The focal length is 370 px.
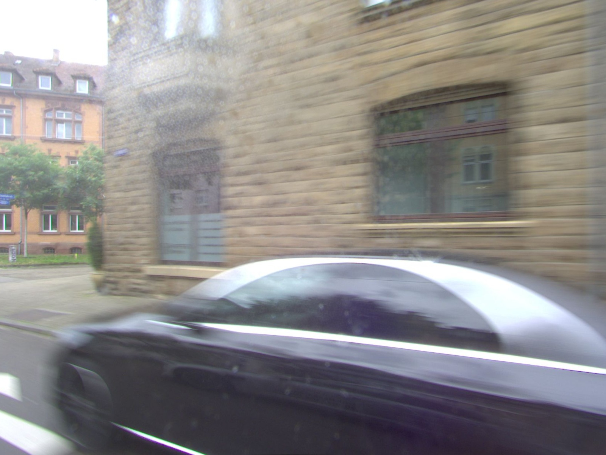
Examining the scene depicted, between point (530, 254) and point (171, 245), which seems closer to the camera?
point (530, 254)

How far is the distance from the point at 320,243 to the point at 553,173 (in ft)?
11.5

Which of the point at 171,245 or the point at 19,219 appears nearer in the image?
the point at 171,245

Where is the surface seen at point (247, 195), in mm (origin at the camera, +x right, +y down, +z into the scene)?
(-1109, -600, 7320)

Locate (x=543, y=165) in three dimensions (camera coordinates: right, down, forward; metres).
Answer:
(3.22, -0.80, 5.13)

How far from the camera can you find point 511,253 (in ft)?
17.2

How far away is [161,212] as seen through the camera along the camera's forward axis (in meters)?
8.79

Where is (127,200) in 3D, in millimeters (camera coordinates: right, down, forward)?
(-4265, -638, 8881)

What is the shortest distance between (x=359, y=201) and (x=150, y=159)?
17.0ft

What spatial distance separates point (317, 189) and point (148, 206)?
434 cm

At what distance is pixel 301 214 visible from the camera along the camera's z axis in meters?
6.75

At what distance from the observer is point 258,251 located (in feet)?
23.5

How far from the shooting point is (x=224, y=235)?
7.99 metres

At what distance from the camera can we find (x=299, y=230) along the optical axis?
266 inches

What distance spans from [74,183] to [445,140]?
2363cm

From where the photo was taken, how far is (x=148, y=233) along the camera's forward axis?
28.1ft

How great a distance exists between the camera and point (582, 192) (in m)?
4.93

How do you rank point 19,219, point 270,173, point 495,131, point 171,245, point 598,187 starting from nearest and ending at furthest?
point 598,187 → point 495,131 → point 270,173 → point 171,245 → point 19,219

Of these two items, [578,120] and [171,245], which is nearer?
[578,120]

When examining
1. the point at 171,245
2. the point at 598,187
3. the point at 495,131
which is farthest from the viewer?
the point at 171,245

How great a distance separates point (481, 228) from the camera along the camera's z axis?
5390 mm

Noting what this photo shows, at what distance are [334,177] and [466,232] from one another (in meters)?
2.29

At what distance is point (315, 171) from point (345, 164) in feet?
1.82
